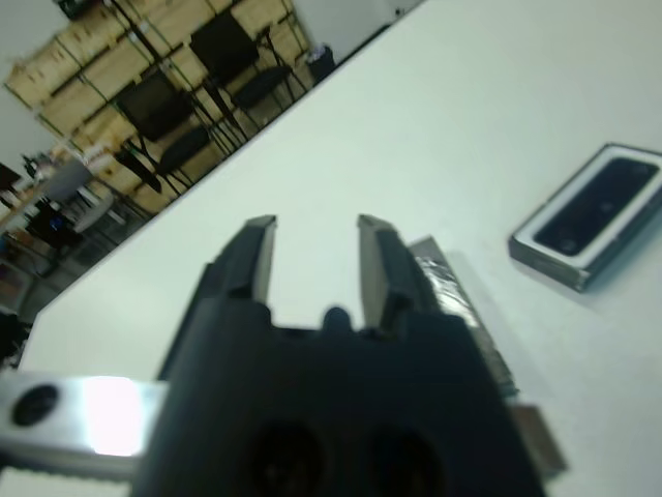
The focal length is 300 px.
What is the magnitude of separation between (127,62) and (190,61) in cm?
44.0

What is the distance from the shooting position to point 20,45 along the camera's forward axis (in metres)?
2.18

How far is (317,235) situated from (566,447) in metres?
0.26

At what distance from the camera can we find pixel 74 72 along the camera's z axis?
213.3 centimetres

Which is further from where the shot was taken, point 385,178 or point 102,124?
point 102,124

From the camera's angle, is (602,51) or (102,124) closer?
(602,51)

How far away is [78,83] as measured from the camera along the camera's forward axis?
2170 mm

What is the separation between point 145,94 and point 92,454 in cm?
269.7

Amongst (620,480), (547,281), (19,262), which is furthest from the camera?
(19,262)

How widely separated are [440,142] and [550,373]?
0.26 meters

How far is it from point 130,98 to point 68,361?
7.581ft

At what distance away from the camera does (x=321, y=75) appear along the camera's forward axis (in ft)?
8.25

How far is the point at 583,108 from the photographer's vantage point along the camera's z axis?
272 millimetres

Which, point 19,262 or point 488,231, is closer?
point 488,231

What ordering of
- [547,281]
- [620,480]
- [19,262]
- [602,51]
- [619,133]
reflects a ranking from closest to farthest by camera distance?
[620,480]
[547,281]
[619,133]
[602,51]
[19,262]

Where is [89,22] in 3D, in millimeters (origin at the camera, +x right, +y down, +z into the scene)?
(-1510, -1539, 2007)

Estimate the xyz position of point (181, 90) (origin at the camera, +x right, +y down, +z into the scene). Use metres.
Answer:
(-0.994, -1.207, 2.308)

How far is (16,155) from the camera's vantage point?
2.72 m

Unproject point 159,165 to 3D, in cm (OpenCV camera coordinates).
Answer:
(-114.0, -63.2, 227.3)

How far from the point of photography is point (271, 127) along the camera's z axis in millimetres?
646

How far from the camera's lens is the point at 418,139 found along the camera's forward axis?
0.37m

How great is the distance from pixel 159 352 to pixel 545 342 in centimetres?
36.9

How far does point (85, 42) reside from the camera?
2.06 meters
